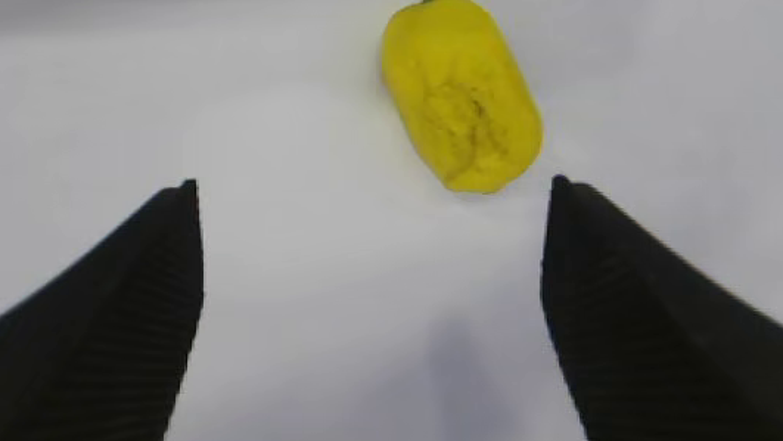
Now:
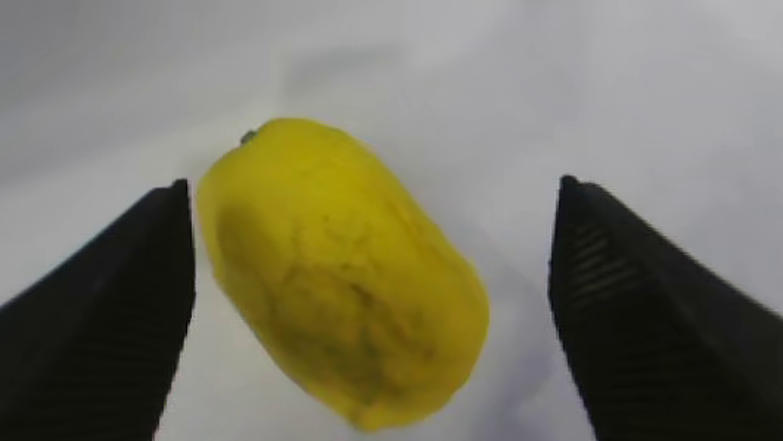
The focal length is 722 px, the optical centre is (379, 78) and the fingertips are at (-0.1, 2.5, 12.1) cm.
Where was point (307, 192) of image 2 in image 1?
[463, 40]
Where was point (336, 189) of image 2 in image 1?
[480, 44]
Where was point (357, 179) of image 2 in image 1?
[492, 42]
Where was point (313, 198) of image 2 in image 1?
[466, 44]
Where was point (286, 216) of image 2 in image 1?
[450, 50]
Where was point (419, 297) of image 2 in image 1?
[509, 119]
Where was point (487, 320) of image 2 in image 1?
[539, 145]
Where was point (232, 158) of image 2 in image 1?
[418, 8]
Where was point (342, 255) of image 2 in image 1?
[474, 82]
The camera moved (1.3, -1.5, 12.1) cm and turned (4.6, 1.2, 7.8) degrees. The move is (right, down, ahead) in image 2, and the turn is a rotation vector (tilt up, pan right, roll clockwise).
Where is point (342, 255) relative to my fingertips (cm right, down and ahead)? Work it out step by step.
Match in image 1: (474, 82)
Lens distortion: small
With the camera's turn undone = (474, 82) rotated by (-4.6, -1.2, -7.8) degrees = (463, 128)
Parallax in y = 128 - 255 = -127 px
Pixels from centre = 128 - 78 = 50 px
Depth = (focal length * move down - pixels from centre * move ahead) / parallax = (722 * (-1.5) - 50 * 12.1) / (-127) = (-1083 - 605) / (-127) = -1688 / (-127) = 13.3 cm
Right of the camera = (x - centre x) * depth / focal length = (342 - 379) * 13.3 / 722 = -0.7 cm
Down from the camera = (y - centre y) * depth / focal length = (255 - 78) * 13.3 / 722 = 3.3 cm
From the fingertips = (right, down, depth) - fingertips = (-0.7, 3.3, 13.3) - (-0.1, 2.5, 12.1) = (-0.6, 0.8, 1.2) cm
Would closing now pinch that exact spot? maybe
